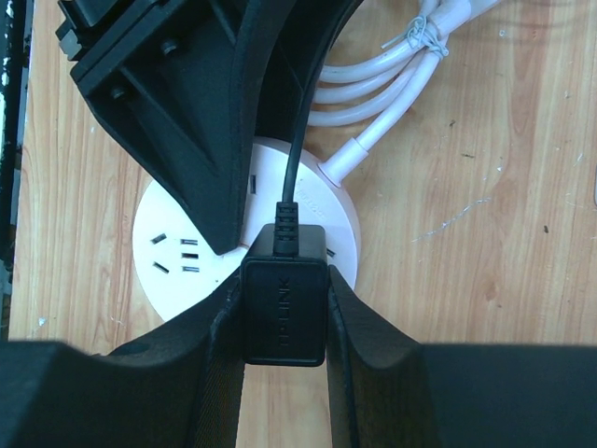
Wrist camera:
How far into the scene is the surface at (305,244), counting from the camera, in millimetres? Approx. 134 millimetres
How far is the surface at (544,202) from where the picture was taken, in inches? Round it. Approx. 8 inches
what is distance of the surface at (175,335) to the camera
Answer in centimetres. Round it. Approx. 8 centimetres
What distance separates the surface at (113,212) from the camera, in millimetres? Approx. 220 millimetres
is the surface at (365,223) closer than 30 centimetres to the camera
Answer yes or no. Yes
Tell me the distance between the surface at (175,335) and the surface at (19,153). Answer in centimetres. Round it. Approx. 20 centimetres
